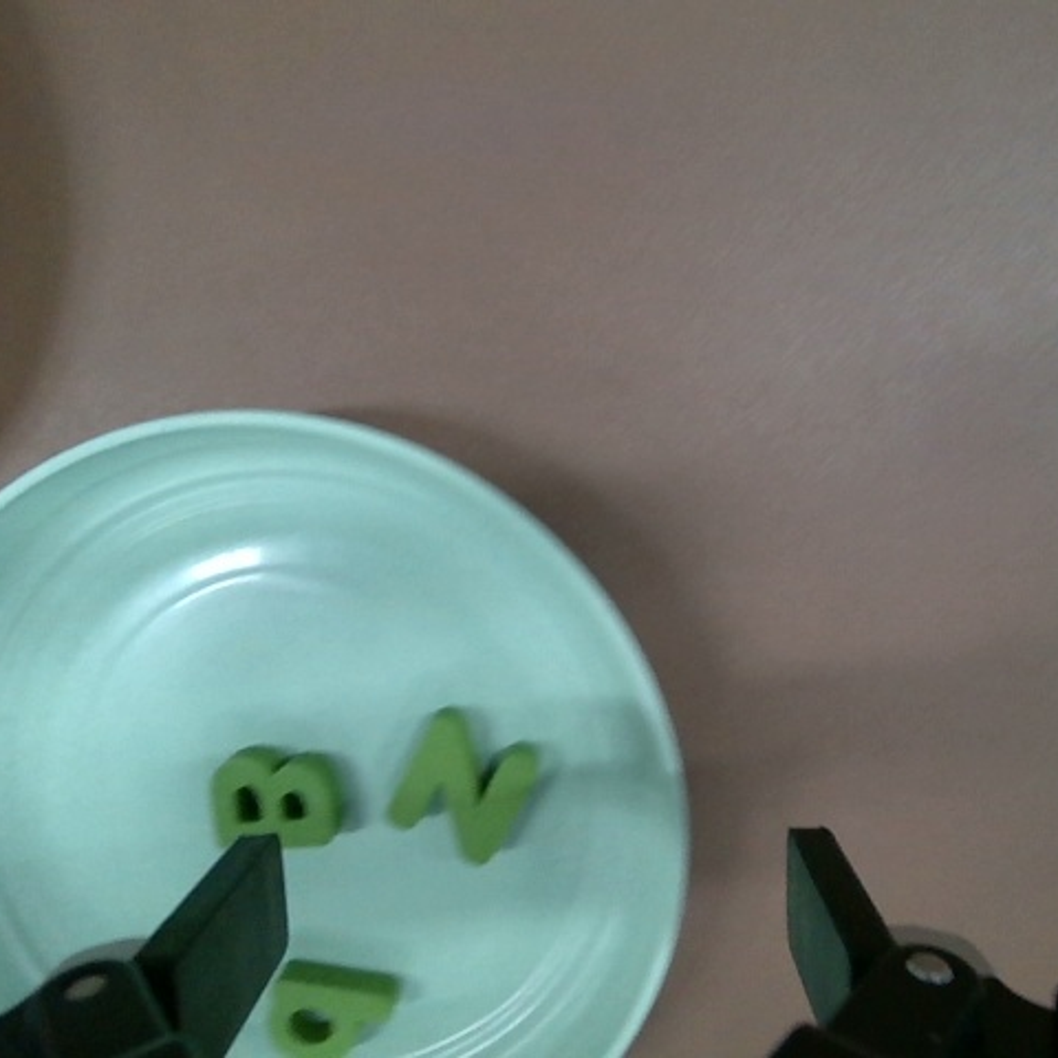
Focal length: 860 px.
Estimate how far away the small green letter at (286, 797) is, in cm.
22.2
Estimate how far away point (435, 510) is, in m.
0.20
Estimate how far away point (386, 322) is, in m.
0.21
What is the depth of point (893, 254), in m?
0.20
